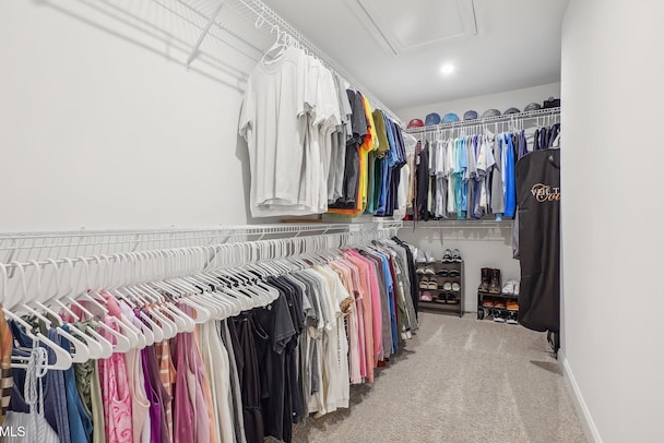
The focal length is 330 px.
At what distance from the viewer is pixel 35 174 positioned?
1.34 meters

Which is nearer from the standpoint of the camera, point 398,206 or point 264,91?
point 264,91

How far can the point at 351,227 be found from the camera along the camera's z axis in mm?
3382

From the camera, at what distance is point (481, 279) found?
433 centimetres

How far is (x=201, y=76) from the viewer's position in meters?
2.04

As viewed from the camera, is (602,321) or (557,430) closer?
(602,321)

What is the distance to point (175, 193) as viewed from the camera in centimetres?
190

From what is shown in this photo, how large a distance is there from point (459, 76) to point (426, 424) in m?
3.51

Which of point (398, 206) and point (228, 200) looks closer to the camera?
point (228, 200)

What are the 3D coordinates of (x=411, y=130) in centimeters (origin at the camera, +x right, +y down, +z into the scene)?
(111, -128, 460)

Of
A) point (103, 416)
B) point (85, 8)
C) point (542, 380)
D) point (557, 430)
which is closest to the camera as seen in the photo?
point (103, 416)

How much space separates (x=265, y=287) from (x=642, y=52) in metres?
1.77

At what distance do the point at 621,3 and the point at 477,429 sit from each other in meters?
2.26

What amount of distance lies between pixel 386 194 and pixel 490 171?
5.57ft

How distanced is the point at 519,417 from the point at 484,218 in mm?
2690

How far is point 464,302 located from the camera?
448 centimetres

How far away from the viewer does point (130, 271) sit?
1.58 metres

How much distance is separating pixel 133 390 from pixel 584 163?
2421 mm

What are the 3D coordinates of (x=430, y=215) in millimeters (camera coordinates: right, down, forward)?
(1281, -80, 4248)

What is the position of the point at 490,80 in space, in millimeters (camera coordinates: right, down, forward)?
(1874, -1667, 3846)

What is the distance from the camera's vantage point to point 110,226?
5.23ft

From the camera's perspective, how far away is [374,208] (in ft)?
9.18

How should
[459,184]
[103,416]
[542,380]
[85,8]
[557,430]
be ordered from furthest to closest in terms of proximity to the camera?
[459,184], [542,380], [557,430], [85,8], [103,416]
